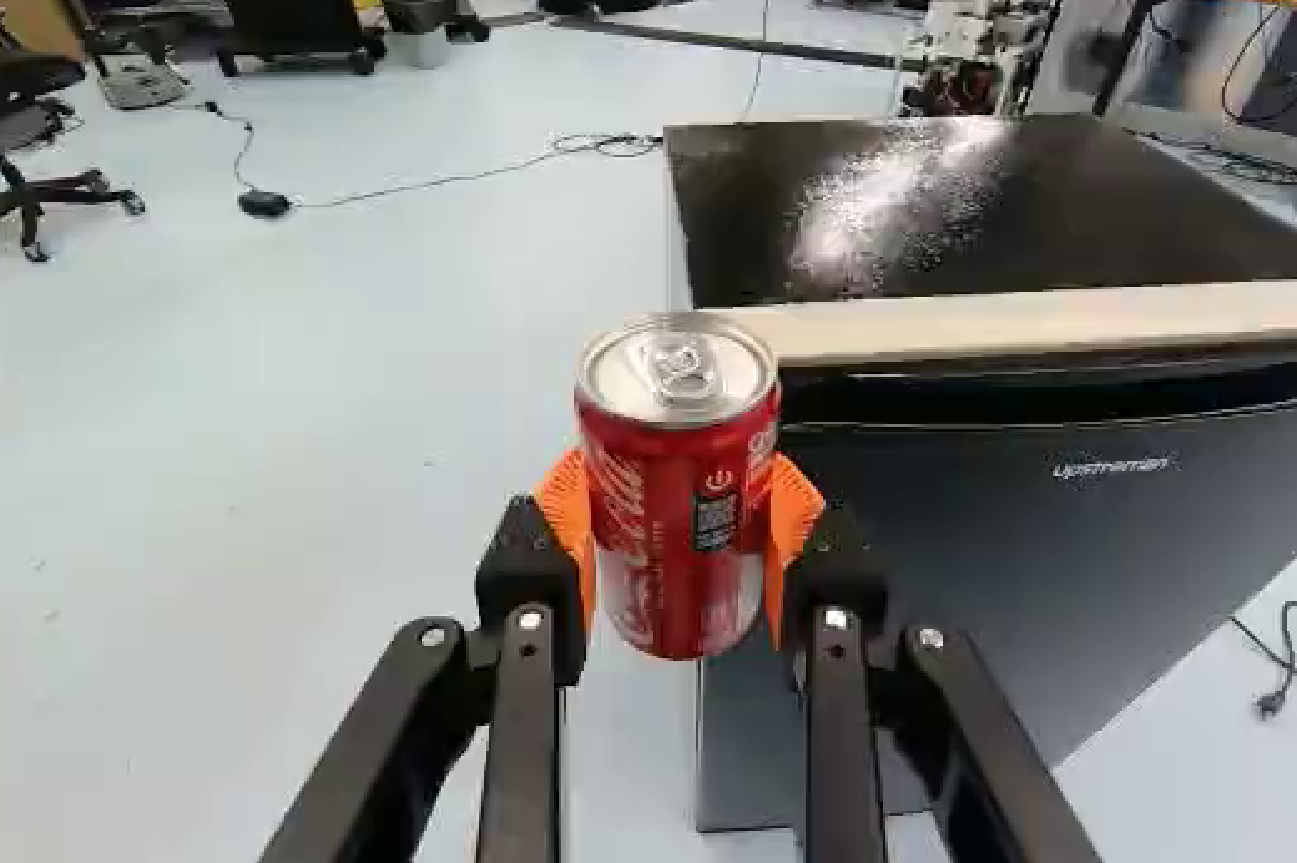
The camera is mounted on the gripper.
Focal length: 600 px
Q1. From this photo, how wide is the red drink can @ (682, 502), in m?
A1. 0.052m, roughly.

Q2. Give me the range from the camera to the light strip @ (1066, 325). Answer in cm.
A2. That's 35.7cm.

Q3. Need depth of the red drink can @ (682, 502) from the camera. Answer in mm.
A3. Estimated at 168mm.

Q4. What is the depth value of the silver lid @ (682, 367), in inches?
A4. 6.8in.

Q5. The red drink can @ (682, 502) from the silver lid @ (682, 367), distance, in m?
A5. They're about 0.038m apart.

